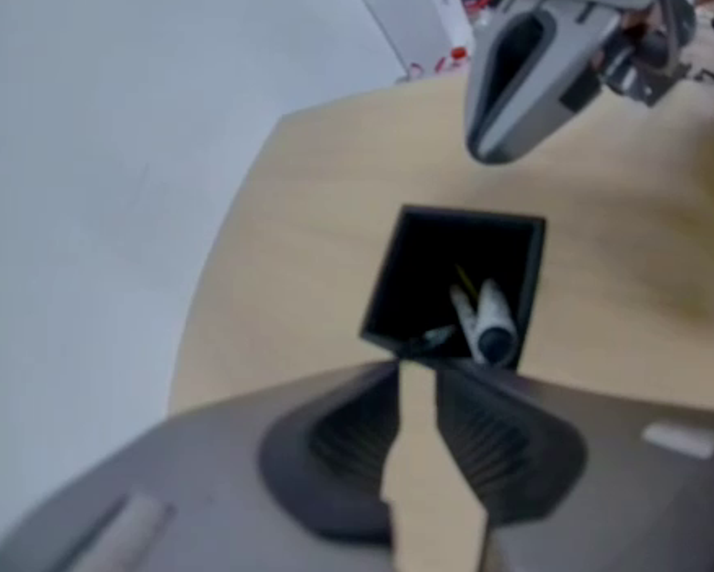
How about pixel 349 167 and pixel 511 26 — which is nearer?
pixel 511 26

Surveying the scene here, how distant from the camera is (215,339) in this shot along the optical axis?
0.51 metres

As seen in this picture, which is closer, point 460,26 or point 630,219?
point 630,219

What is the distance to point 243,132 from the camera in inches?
23.56

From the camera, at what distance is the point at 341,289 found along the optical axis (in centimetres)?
32.5

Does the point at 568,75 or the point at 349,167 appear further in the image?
the point at 349,167

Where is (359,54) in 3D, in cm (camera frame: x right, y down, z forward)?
(-4.0, -89.6, 71.8)

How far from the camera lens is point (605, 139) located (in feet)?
0.48

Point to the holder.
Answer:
(423,263)

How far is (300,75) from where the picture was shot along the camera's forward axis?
624 millimetres

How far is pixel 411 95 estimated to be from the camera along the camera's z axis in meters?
0.33

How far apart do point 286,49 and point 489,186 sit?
0.79 metres

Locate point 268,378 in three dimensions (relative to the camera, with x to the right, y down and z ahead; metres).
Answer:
(-0.137, 0.143, 0.380)

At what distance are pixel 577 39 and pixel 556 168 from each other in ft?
0.58

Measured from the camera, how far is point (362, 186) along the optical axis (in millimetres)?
346

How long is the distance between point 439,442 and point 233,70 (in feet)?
2.88

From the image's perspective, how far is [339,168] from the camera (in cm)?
39.1
